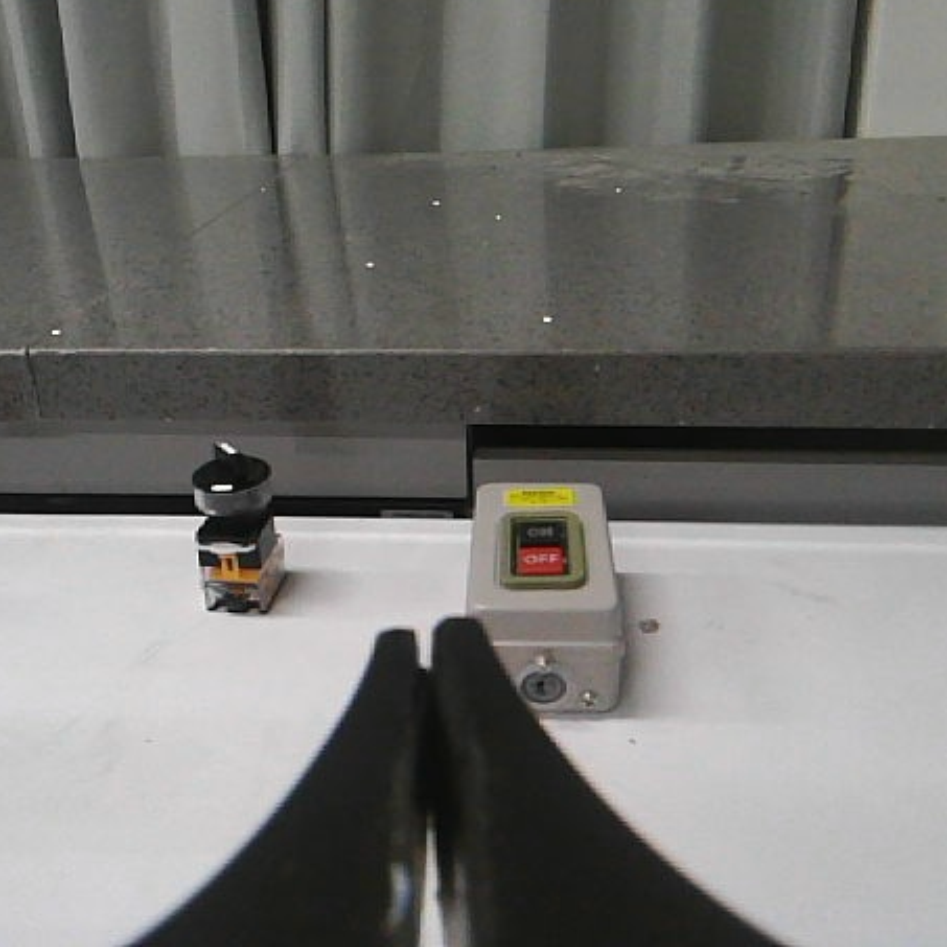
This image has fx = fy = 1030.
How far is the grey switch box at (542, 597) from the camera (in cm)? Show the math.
True size ≈ 5.6 cm
Edge pixels: (469, 597), (619, 597)
Size in pixels = 619 − 469 = 150 px
Distance = focal length × true size / size in pixels = 1030 × 5.6 / 150 = 38.5 cm
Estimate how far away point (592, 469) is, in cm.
52.7
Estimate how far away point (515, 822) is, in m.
0.074
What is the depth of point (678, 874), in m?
0.067
